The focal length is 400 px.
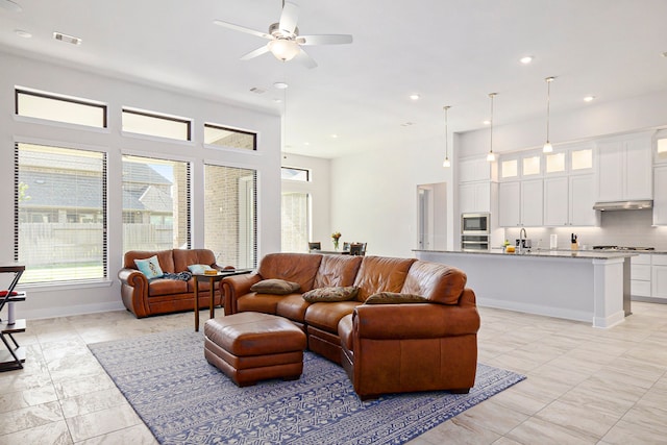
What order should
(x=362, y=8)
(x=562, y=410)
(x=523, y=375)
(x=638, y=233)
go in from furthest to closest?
(x=638, y=233)
(x=362, y=8)
(x=523, y=375)
(x=562, y=410)

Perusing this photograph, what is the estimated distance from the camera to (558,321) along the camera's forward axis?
16.8ft

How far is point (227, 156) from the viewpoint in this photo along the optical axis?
7109mm

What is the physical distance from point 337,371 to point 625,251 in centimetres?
587

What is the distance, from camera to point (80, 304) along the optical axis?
564 centimetres

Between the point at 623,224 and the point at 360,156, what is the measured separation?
6079 mm

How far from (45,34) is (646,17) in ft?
21.2

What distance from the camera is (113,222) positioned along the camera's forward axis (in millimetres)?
5914

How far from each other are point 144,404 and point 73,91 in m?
4.82

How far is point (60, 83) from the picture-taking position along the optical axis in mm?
5496

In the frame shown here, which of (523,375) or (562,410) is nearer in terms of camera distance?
(562,410)

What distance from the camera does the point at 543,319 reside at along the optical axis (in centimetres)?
523

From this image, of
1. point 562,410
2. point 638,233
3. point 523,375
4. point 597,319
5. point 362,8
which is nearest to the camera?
point 562,410

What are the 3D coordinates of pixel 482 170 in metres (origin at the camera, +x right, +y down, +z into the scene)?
(3.12, -1.10, 8.48)

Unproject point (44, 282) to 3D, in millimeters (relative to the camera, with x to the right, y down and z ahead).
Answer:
(-3885, 812, 5418)

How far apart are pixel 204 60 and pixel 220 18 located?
1.14 meters

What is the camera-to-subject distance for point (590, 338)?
4352mm

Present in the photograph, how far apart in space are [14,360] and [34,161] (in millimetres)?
3048

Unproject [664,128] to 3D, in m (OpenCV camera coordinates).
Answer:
(5.29, -1.50, 6.44)

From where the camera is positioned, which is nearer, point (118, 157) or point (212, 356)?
point (212, 356)

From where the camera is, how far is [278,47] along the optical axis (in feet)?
11.4

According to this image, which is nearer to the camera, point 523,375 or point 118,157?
point 523,375

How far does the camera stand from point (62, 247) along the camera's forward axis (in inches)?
220
